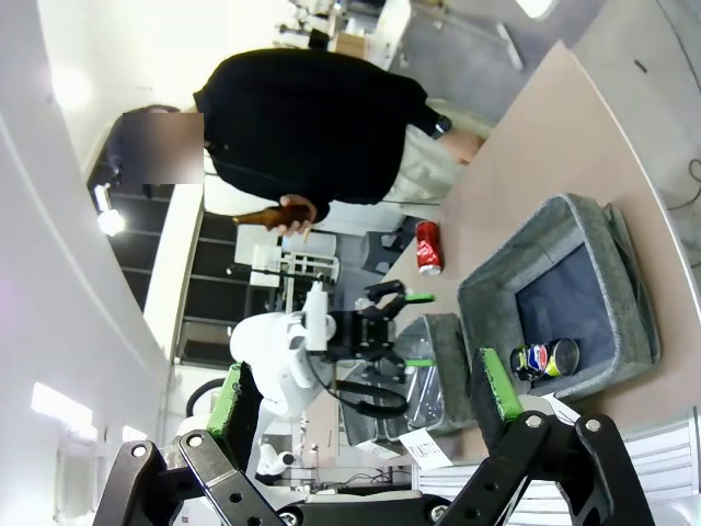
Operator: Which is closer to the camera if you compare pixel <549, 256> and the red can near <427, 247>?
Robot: pixel <549, 256>
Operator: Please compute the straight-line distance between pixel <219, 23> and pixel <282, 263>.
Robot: 3.05m
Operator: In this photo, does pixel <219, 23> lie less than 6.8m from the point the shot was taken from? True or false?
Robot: true
